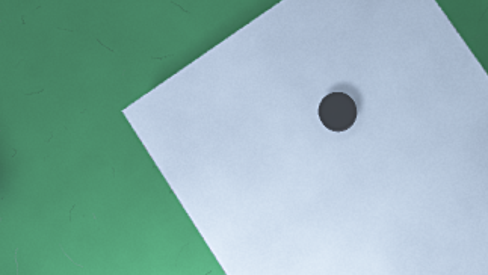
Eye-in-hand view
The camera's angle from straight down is 11 degrees.
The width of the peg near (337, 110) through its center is 1.4 cm.
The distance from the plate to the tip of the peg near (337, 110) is 0.7 cm.
